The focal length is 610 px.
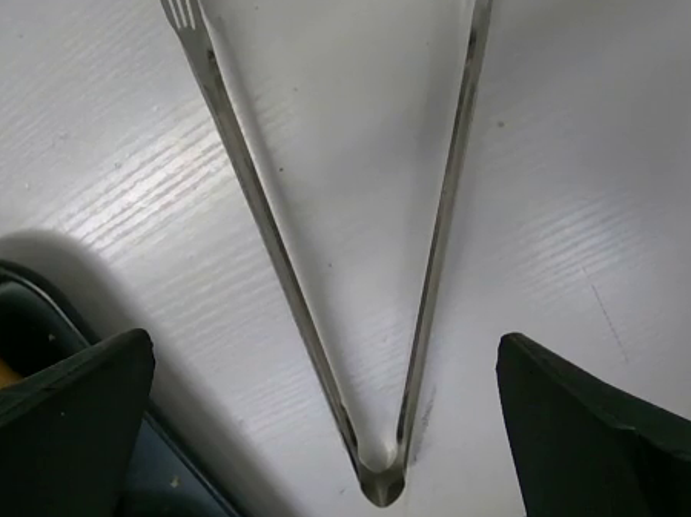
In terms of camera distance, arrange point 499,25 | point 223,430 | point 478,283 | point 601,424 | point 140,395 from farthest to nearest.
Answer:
1. point 223,430
2. point 478,283
3. point 499,25
4. point 140,395
5. point 601,424

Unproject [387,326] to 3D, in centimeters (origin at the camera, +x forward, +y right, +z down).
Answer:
(27.0, 1.9, 3.0)

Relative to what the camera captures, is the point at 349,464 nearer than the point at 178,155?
No

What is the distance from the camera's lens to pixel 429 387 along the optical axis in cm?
27.9

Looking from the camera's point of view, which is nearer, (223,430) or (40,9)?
(40,9)

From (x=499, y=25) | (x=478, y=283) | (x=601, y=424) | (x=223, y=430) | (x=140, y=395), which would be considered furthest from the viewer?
(x=223, y=430)

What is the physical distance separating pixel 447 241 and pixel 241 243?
3.47 inches

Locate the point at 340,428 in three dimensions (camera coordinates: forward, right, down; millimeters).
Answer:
(285, -3, 81)

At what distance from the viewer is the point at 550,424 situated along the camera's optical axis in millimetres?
111

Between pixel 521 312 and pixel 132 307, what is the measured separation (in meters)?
0.174

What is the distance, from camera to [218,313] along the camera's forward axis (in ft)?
0.889

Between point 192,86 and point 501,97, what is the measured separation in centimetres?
12.3

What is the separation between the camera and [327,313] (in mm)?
269

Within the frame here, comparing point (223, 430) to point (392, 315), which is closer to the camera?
point (392, 315)

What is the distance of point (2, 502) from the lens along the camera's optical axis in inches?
3.40

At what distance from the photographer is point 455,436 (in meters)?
0.287

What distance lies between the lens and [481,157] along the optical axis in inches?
9.67

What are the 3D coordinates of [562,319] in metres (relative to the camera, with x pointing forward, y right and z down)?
(0.266, 0.096, 0.027)

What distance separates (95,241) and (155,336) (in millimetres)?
50

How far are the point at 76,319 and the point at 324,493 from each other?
14.6 cm

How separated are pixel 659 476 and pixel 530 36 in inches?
7.74

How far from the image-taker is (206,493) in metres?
0.301

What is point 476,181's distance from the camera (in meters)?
0.249
